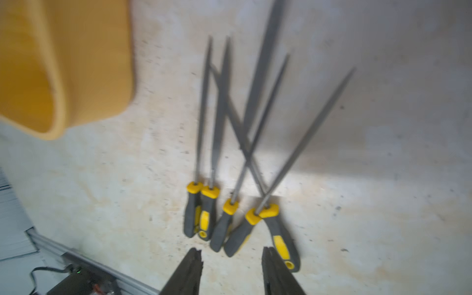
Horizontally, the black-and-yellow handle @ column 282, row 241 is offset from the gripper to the right.
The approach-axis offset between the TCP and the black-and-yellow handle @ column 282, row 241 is 32 mm.
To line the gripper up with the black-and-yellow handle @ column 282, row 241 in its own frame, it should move 41 mm to the right and 36 mm down.
